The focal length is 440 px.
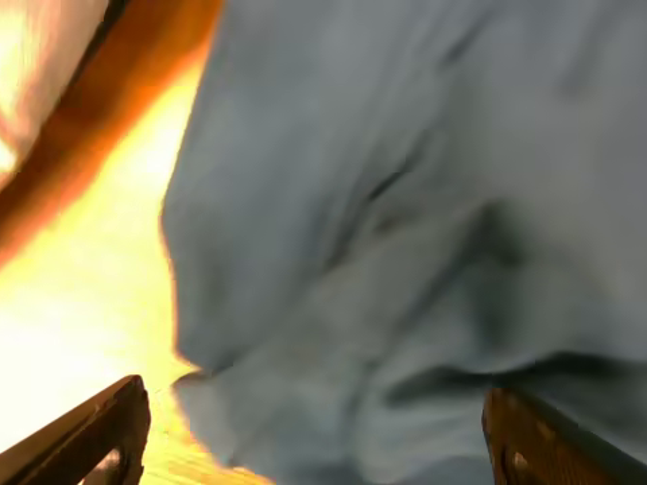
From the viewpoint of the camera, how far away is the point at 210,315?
0.174 metres

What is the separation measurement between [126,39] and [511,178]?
156 mm

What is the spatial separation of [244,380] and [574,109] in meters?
0.169

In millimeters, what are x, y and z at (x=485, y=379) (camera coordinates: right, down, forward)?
(67, 56, 179)

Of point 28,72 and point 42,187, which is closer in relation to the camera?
point 28,72

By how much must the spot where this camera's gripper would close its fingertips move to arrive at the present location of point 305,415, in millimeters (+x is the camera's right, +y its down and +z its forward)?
(-6, 38, 85)

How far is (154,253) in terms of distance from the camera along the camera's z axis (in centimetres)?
17.1

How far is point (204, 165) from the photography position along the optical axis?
168 millimetres

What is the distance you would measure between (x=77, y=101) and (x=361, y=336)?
0.142 meters

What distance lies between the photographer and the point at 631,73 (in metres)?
0.169

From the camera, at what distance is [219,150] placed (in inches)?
6.60

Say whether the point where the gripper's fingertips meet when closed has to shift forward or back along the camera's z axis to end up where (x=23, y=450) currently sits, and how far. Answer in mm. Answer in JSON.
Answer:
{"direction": "back", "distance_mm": 33}

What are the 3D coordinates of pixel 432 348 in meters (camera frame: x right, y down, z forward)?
(0.044, 0.043, 0.178)

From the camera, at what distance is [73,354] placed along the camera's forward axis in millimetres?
174

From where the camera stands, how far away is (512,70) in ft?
0.549

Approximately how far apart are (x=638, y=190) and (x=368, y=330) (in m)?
0.121

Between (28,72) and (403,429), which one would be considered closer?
(28,72)

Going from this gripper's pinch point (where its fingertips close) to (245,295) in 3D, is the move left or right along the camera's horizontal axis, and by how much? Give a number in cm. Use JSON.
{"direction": "left", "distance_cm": 2.9}

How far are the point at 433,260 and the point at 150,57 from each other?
5.26 inches

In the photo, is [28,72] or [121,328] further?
[121,328]

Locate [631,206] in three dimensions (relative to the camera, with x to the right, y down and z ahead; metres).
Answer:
(0.124, -0.014, 0.174)

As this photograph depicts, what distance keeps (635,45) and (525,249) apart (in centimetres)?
8.9

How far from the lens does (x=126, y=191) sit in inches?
6.62

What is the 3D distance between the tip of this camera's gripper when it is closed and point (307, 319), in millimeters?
81

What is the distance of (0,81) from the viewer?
0.118 metres
